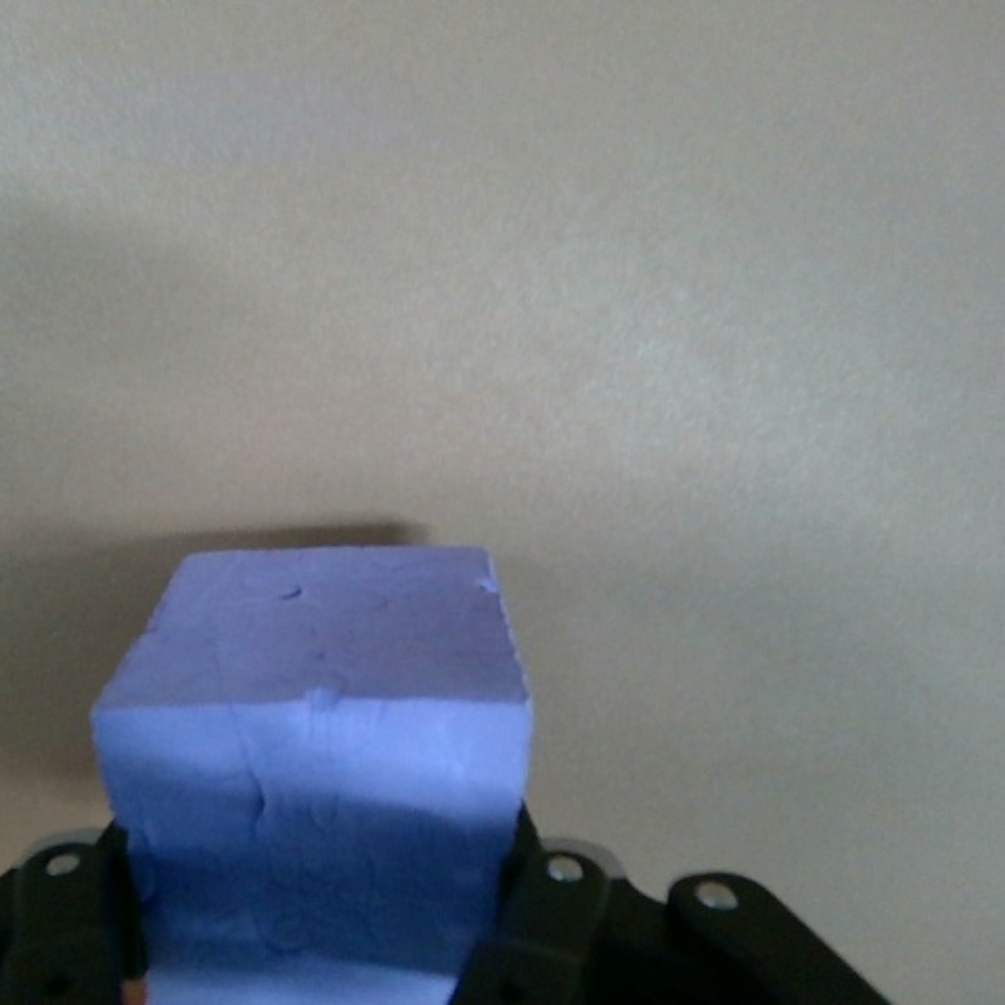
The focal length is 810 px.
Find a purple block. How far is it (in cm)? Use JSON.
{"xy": [317, 717], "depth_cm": 11.1}
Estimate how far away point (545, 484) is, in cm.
17.9
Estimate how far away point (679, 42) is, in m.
0.161
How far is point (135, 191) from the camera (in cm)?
15.6
